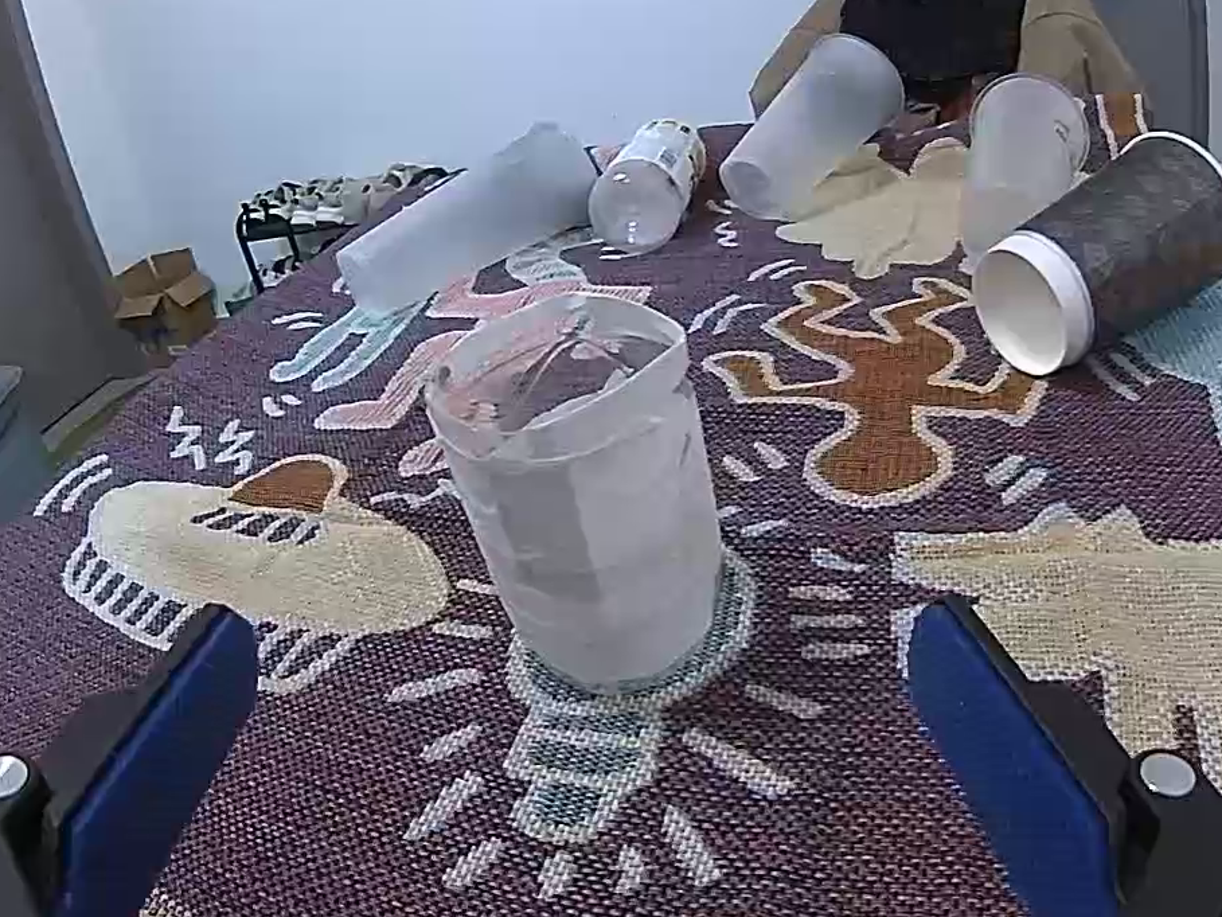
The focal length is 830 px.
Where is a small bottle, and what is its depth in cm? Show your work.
Position in the image: (643, 195)
Edge pixels: (610, 165), (689, 204)
Span in pixels = √((689 - 610)² + (204 - 165)²) = 88 px
True span ≈ 6.0 cm
Depth = focal length × true span / span in pixels = 830 × 6.0 / 88 = 56.6 cm
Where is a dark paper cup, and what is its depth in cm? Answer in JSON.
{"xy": [1143, 231], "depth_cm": 29.6}
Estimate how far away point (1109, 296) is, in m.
0.293
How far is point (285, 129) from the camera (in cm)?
225.4
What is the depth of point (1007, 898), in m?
0.146
